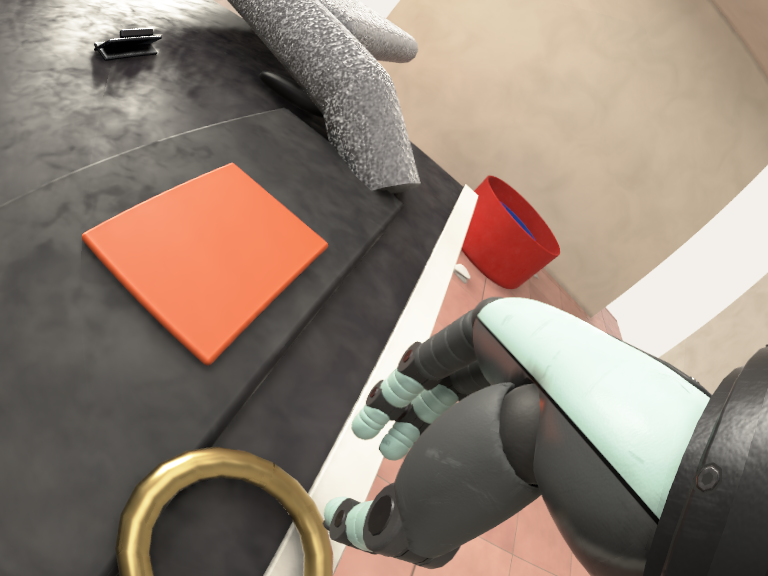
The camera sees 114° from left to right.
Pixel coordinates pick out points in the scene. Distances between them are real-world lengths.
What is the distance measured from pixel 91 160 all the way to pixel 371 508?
36.8cm

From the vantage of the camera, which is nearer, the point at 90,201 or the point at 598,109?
the point at 90,201

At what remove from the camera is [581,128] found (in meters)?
2.77

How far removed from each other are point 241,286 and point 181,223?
7.3 centimetres

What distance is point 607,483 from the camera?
45mm

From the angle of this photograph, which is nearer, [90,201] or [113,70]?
[90,201]

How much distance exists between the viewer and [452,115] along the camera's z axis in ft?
10.14

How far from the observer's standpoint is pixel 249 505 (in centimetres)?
20.3

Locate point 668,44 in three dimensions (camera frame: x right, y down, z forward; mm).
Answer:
(2342, -2005, 2115)

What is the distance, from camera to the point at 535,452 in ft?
0.21

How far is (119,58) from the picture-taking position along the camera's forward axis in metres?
0.38

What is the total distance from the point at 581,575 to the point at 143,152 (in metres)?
2.17

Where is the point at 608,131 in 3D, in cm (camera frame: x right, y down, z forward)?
(189.7, -132.3, 269.9)

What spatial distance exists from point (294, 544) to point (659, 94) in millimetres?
3662

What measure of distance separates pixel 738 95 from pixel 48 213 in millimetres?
4125

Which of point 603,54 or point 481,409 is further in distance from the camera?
point 603,54

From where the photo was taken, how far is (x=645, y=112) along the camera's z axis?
2.49 m

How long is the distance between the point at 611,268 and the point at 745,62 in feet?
8.01

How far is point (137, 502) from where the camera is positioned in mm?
138

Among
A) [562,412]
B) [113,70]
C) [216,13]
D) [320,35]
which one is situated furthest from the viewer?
[216,13]

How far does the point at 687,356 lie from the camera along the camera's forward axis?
3.71m

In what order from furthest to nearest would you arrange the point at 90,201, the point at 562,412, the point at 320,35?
the point at 320,35
the point at 90,201
the point at 562,412

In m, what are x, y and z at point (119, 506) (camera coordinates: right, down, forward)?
(-0.135, 0.112, 0.143)
